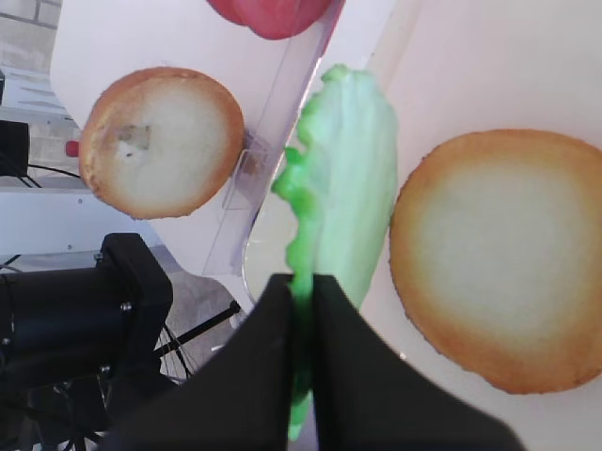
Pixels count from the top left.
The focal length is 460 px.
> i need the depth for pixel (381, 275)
~230 mm
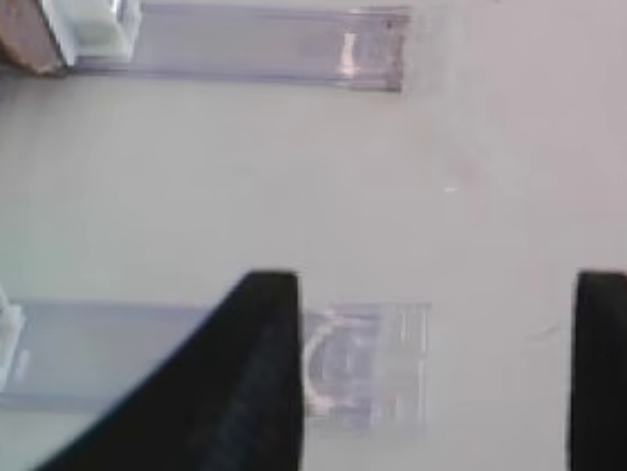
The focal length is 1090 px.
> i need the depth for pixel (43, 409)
~348 mm
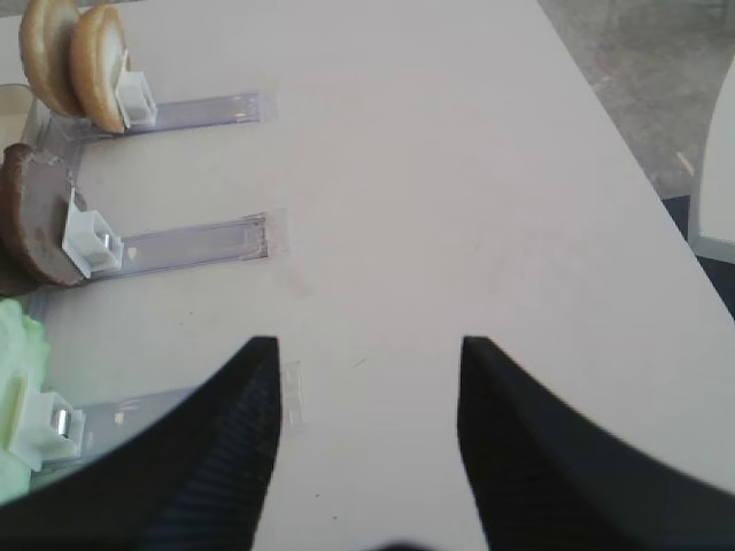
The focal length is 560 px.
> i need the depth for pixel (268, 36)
~564 mm
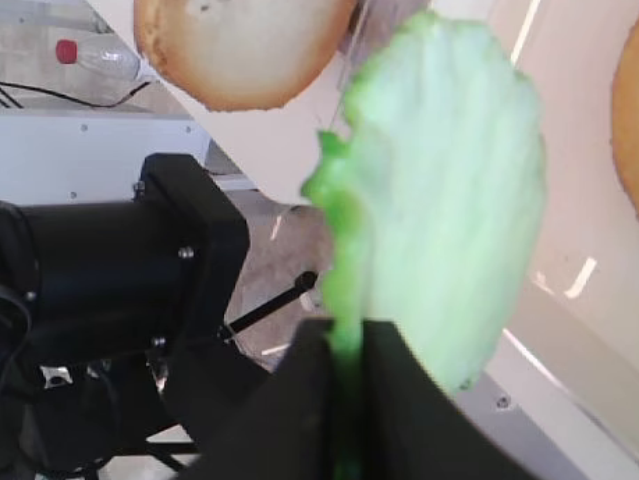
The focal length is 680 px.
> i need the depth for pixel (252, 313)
~1708 mm
